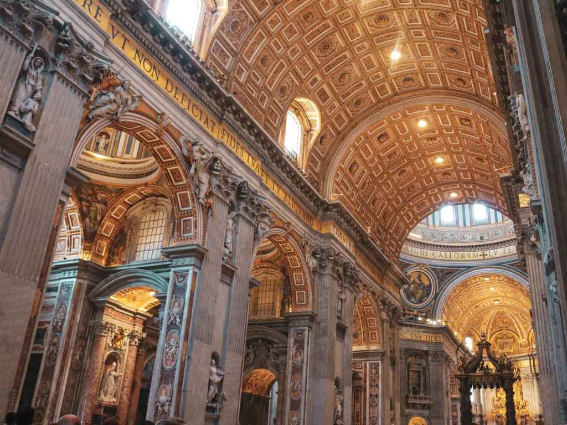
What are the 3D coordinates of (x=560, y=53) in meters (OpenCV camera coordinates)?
(2.69, -1.54, 5.30)

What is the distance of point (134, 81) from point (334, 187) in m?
10.3

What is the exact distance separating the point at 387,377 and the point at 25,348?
1640cm

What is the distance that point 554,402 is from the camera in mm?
11844

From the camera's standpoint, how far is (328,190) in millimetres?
19141

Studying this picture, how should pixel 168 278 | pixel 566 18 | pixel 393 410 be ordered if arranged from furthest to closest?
pixel 393 410 > pixel 168 278 > pixel 566 18

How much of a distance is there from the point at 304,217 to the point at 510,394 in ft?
48.1

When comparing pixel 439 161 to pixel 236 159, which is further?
pixel 439 161

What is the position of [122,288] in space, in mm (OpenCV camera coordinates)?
(-4109, 1931, 13977)

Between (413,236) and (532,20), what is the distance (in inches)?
1251

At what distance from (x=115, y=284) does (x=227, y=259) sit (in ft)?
10.8

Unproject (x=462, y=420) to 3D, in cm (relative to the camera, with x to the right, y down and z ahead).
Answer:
(840, 975, 2567)

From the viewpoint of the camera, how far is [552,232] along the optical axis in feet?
16.9

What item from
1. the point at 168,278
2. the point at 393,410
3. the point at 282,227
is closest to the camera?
the point at 168,278

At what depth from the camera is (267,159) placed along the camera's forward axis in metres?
15.3

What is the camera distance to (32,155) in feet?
26.5

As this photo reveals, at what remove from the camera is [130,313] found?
50.4 ft

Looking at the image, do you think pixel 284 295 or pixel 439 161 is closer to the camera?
pixel 284 295

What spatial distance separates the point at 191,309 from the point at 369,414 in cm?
1208

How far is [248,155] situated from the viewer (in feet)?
47.8

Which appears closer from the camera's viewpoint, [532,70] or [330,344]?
[532,70]

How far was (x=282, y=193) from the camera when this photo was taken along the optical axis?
1627cm

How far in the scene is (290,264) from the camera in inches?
673
